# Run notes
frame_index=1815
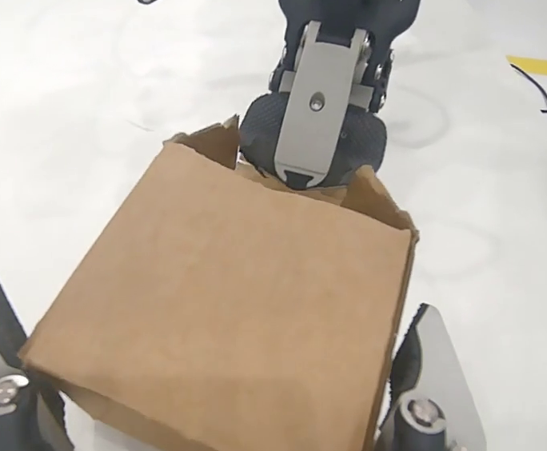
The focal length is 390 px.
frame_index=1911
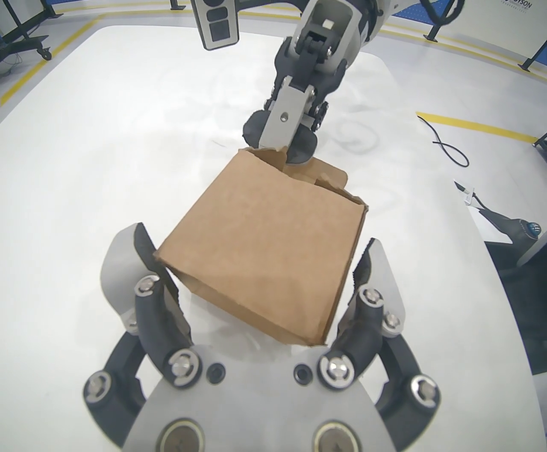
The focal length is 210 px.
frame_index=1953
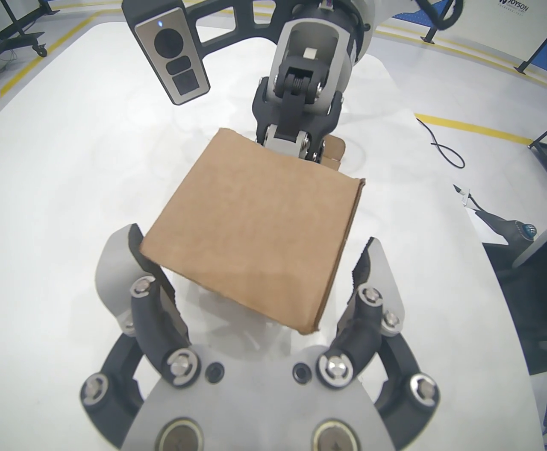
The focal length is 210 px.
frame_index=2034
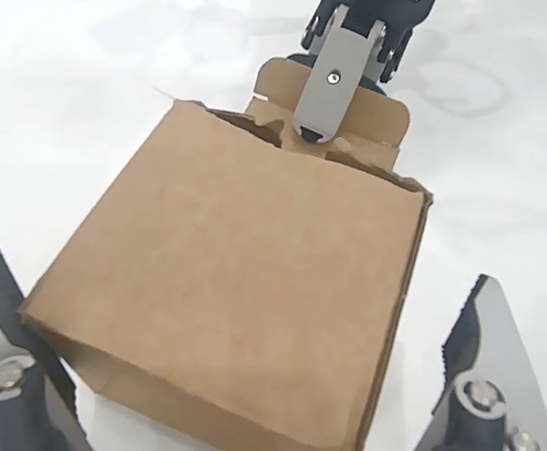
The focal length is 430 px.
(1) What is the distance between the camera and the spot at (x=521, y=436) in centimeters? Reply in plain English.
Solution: The estimated depth of the spot at (x=521, y=436) from the camera is 8.0cm.
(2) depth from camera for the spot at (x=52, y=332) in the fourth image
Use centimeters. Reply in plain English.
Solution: The distance from the camera to the spot at (x=52, y=332) in the fourth image comes out to 8.7cm.
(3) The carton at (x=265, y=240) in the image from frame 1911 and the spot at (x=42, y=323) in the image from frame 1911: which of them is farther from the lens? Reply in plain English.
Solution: Checking the carton at (x=265, y=240) in the image from frame 1911 against the spot at (x=42, y=323) in the image from frame 1911, the farther from the camera turns out to be the spot at (x=42, y=323) in the image from frame 1911.
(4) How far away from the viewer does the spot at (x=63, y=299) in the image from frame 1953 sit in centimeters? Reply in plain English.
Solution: The distance between the lens and the spot at (x=63, y=299) in the image from frame 1953 is 14.4cm.
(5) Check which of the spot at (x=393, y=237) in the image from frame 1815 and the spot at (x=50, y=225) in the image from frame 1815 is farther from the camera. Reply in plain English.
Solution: Seen from the camera, of the spot at (x=393, y=237) in the image from frame 1815 and the spot at (x=50, y=225) in the image from frame 1815 the further one is the spot at (x=50, y=225) in the image from frame 1815.
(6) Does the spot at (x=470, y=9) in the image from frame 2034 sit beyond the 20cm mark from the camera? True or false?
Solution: True
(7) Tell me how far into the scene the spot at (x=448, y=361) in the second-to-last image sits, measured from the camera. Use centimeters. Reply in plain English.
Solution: The spot at (x=448, y=361) in the second-to-last image appears at a camera distance of 15.2cm.
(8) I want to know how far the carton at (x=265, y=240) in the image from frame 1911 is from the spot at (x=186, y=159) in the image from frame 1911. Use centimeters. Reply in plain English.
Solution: The direct distance between the carton at (x=265, y=240) in the image from frame 1911 and the spot at (x=186, y=159) in the image from frame 1911 works out to 17.3cm.
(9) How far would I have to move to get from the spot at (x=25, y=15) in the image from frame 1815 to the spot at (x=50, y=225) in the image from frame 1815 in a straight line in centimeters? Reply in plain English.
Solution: A string stretched from the spot at (x=25, y=15) in the image from frame 1815 to the spot at (x=50, y=225) in the image from frame 1815 would measure 22.0cm.
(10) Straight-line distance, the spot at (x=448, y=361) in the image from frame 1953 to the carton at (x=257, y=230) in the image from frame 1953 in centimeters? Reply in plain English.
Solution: The spot at (x=448, y=361) in the image from frame 1953 and the carton at (x=257, y=230) in the image from frame 1953 sit about 19.4cm from each other.
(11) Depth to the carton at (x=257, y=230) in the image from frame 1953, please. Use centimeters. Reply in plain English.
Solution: The distance from the camera to the carton at (x=257, y=230) in the image from frame 1953 is 9.6cm.
